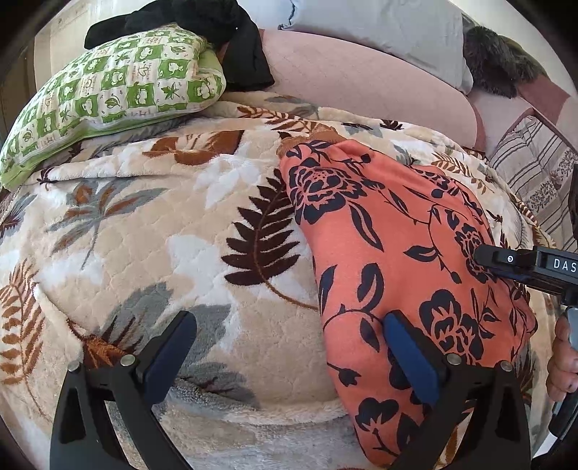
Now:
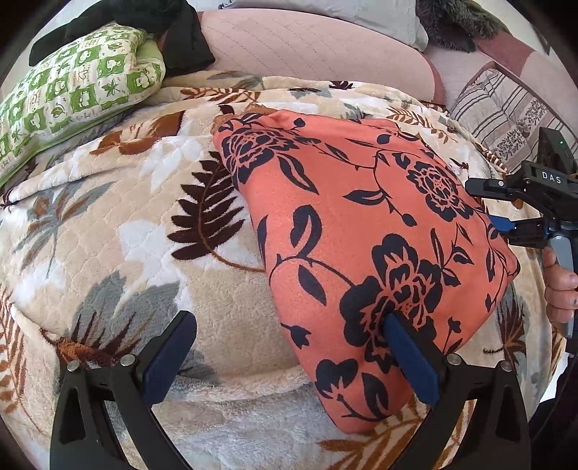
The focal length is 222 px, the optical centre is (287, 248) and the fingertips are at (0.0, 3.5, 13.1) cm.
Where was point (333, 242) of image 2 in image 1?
[392, 297]
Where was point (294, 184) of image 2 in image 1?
[364, 239]
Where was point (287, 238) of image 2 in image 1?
[354, 292]
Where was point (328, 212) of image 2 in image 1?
[390, 270]
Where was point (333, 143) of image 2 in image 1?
[396, 191]
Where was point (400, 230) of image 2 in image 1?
[448, 286]
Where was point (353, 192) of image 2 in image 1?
[411, 248]
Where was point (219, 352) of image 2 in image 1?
[261, 378]
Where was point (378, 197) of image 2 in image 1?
[432, 254]
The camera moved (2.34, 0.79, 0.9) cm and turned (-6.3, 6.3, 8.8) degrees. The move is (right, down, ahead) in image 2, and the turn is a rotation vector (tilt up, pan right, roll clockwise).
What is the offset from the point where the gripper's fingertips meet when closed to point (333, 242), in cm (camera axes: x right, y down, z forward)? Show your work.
Match in image 1: (392, 297)
Lens distortion: too large to triangulate
Estimated depth: about 10.8 cm
Right of the camera = (x - centre x) * depth / focal length = (333 - 287) * 10.8 / 222 = 2.2 cm
Down from the camera = (y - centre y) * depth / focal length = (242 - 248) * 10.8 / 222 = -0.3 cm
Offset = (right, down, depth) - fingertips = (2.2, -0.3, 10.8) - (0.0, 3.5, 13.1) = (2.2, -3.8, -2.3) cm
Between the fingers? no
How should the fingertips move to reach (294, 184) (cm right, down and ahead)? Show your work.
Match in image 1: (364, 239)
Lens distortion: small
Corrected for the turn = (364, 239) rotated by (6.3, -6.3, -8.8) degrees = (334, 205)
Parallax in x = 334 - 294 = 40 px
Pixels from centre = 334 - 287 = 47 px
Depth = (focal length * move right - pixels from centre * move ahead) / parallax = (222 * 2.34 - 47 * 0.9) / 40 = (519.48 - 42.3) / 40 = 477.18 / 40 = 11.9 cm
Right of the camera = (x - centre x) * depth / focal length = (294 - 287) * 11.9 / 222 = 0.4 cm
Down from the camera = (y - centre y) * depth / focal length = (184 - 248) * 11.9 / 222 = -3.4 cm
Offset = (right, down, depth) - fingertips = (0.4, -3.4, 11.9) - (0.0, 3.5, 13.1) = (0.4, -6.9, -1.2) cm
Between the fingers? no
